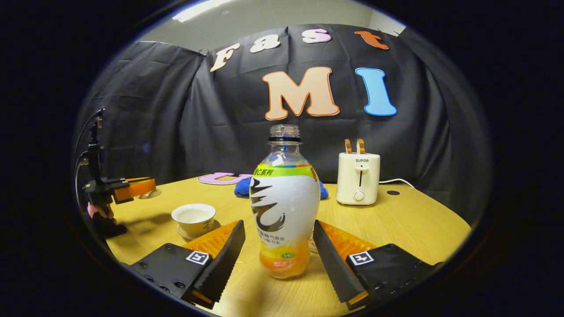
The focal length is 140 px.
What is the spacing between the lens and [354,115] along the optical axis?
0.591m

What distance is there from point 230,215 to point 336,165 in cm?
54.9

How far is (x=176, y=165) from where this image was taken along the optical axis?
0.888m

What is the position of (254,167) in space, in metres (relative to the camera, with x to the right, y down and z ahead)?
(-0.175, 0.042, 0.871)

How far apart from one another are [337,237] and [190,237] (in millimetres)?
239

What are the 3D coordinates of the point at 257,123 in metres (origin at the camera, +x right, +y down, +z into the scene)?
(-0.140, -0.252, 0.788)

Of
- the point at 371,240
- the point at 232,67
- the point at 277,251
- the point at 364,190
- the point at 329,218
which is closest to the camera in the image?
the point at 277,251

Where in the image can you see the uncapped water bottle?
[284,207]

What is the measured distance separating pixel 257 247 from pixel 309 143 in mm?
597

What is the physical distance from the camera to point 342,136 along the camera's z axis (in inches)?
25.10

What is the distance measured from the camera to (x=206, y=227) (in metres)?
0.198

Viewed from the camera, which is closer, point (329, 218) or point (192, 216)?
point (192, 216)

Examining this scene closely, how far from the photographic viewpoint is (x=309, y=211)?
11.0 cm

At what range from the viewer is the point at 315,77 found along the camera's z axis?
1.960 feet

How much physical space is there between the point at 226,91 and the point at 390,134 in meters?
1.054

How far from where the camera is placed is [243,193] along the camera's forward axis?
50.1cm

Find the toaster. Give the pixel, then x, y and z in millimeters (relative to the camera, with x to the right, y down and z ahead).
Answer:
(358, 178), at (233, 56, 387)

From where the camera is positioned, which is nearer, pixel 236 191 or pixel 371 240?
pixel 371 240

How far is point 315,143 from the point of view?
0.693 meters
